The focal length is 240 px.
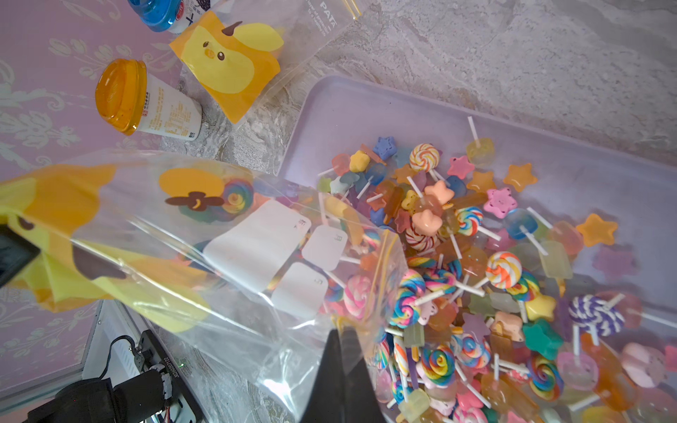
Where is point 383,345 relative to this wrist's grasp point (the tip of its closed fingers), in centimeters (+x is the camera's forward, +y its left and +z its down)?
(10.8, -3.8, 6.0)

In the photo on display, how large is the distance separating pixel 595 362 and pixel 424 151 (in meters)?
0.18

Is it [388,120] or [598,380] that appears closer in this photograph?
[598,380]

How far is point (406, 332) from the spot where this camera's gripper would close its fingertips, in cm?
11.5

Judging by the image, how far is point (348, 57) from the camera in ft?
0.93

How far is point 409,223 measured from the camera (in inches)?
8.53

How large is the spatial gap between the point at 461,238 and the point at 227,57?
29.1cm

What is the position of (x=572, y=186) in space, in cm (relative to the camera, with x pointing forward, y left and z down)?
(18.1, -17.9, -1.5)

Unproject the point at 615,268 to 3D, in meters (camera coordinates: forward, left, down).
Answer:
(0.165, -0.194, 0.040)

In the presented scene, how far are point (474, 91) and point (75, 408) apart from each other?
0.59 m

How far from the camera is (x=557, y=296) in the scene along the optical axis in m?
0.17

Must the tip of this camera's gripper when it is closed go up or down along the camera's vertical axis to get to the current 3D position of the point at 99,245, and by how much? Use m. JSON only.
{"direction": "up", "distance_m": 0.035}

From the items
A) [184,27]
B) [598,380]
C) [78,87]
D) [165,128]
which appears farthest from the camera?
[78,87]

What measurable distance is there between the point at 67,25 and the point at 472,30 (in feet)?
1.91

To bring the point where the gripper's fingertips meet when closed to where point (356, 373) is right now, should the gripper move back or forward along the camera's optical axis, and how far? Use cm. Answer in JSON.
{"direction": "back", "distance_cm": 2.5}

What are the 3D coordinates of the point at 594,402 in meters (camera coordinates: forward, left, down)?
(0.162, -0.175, 0.124)

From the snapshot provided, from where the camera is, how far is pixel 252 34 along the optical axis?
25.1cm

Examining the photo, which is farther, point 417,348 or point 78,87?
point 78,87

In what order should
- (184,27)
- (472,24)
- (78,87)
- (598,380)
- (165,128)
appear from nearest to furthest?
(598,380), (472,24), (184,27), (165,128), (78,87)

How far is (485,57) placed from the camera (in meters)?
0.22

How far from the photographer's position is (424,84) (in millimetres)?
241

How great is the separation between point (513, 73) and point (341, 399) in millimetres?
260

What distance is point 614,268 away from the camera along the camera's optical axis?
6.53 inches

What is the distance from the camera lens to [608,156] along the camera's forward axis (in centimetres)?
16.7

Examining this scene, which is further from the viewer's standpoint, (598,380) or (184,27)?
(184,27)

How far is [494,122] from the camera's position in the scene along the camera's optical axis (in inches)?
7.85

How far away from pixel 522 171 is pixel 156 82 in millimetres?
466
